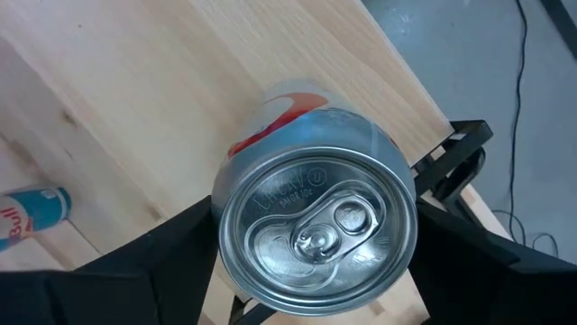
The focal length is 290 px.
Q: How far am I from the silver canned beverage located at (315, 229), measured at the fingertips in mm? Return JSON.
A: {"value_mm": 26}
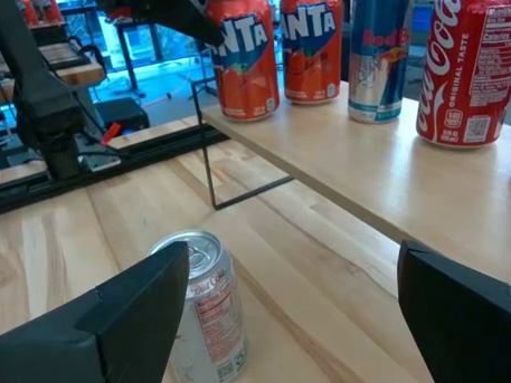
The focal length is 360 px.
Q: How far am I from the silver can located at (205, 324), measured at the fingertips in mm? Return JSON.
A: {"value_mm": 166}
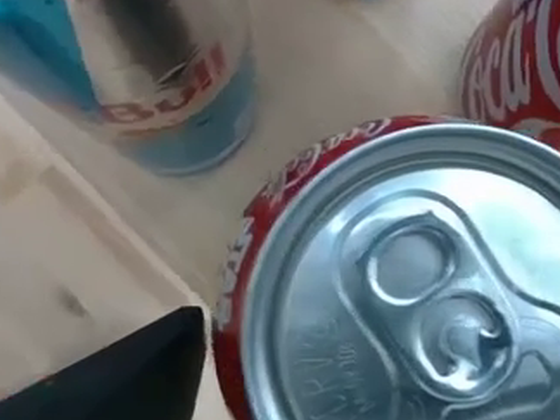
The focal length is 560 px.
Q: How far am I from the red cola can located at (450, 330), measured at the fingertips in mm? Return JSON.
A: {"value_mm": 40}
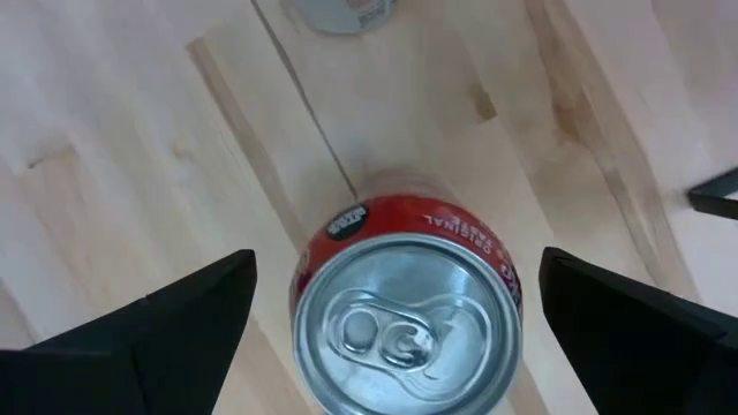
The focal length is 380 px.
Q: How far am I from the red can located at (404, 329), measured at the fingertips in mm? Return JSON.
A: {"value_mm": 23}
